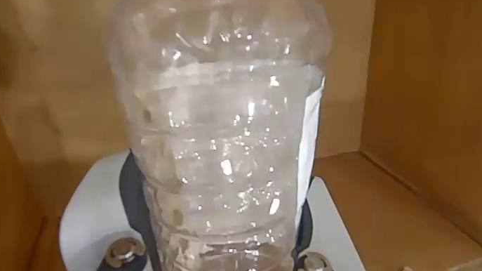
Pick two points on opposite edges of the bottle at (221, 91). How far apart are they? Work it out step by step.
Real span ≈ 5.5 cm
Edges: (115, 82), (319, 101)
Span in the image = √((319 − 115)² + (101 − 82)²) = 205 px
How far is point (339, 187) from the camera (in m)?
0.27
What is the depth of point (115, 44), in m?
0.08
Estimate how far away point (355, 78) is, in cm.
28.6
